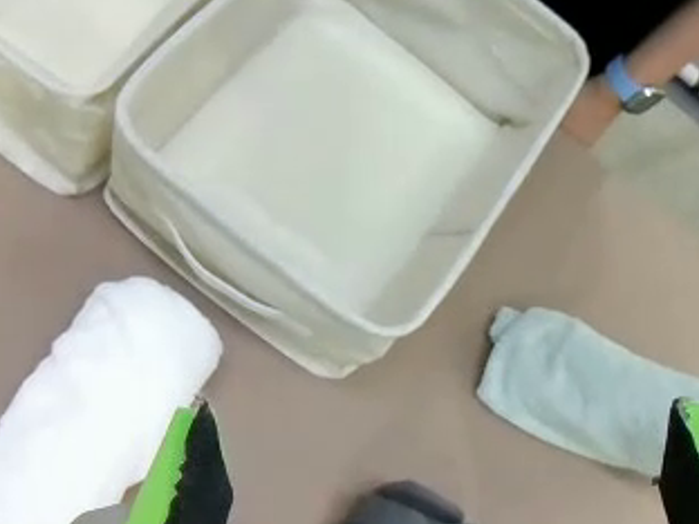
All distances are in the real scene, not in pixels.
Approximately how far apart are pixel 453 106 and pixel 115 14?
0.942ft

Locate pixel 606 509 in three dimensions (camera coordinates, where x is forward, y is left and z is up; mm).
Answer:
(598, -195, -198)

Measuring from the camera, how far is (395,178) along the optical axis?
631 millimetres

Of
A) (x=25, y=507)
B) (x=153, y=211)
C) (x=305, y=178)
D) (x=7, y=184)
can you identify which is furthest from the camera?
(x=305, y=178)

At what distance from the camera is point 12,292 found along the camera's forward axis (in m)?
0.527

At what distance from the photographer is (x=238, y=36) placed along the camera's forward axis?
56.7 centimetres

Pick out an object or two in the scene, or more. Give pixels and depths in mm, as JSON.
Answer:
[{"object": "teal towel", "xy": [632, 399], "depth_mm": 522}]

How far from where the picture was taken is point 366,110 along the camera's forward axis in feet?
2.102

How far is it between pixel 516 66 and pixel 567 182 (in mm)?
128

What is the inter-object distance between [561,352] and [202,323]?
25.3 centimetres

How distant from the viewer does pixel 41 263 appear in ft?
1.769

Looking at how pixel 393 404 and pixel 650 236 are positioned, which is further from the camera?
pixel 650 236

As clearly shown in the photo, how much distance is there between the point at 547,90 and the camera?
590 mm

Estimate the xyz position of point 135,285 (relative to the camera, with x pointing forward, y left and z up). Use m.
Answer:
(0.480, 0.129, -0.015)

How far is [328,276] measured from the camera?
1.936ft

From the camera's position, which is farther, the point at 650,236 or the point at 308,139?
the point at 650,236

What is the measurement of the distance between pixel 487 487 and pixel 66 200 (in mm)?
365

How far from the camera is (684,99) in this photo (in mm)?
1984
